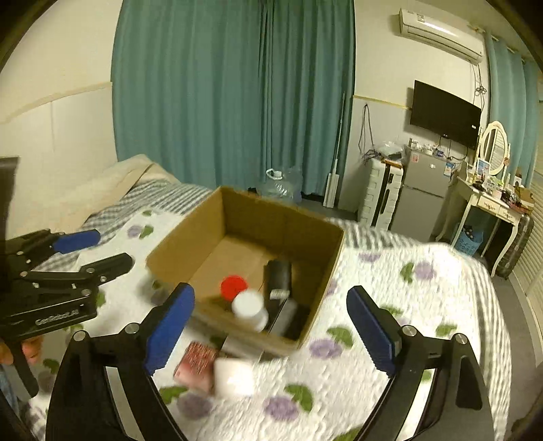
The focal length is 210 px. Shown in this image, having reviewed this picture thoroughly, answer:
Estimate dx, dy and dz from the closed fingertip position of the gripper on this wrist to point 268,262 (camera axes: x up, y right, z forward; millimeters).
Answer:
(-22, -5, 226)

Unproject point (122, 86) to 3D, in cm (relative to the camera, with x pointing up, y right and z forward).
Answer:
(72.6, -76.4, 67.7)

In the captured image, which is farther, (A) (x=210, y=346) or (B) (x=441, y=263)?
(B) (x=441, y=263)

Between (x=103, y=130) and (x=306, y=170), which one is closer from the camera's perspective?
(x=103, y=130)

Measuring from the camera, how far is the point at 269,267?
348mm

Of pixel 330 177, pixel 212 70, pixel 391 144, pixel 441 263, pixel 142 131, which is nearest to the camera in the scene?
pixel 441 263

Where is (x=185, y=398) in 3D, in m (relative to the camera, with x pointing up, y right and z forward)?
(-0.226, -0.113, 0.191)

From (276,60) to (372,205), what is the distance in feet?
5.662

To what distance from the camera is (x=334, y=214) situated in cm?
202.0

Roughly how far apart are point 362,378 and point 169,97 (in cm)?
146.8

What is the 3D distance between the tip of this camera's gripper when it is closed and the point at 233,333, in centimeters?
15.5

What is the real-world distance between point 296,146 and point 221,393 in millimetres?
2146

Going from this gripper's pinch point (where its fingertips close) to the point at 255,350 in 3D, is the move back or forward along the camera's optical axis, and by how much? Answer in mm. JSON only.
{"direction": "forward", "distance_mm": 108}

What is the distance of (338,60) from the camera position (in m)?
1.440

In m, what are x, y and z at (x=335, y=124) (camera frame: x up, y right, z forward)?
(1.008, 0.623, 1.794)

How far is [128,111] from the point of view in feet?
2.578

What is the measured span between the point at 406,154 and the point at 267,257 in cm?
154.3

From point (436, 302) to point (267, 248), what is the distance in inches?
12.94

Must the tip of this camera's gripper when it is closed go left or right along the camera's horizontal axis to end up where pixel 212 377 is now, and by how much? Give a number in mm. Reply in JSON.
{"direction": "left", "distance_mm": 80}

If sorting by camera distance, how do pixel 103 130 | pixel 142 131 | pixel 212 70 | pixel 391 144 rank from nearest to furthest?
1. pixel 103 130
2. pixel 142 131
3. pixel 212 70
4. pixel 391 144

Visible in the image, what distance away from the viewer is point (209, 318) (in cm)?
24.2

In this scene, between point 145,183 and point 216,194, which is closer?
point 216,194

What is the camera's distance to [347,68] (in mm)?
1444

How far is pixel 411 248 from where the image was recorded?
0.344 metres

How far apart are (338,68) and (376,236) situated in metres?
1.918

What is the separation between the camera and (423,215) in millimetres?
1392

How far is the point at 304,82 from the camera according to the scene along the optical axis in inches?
66.51
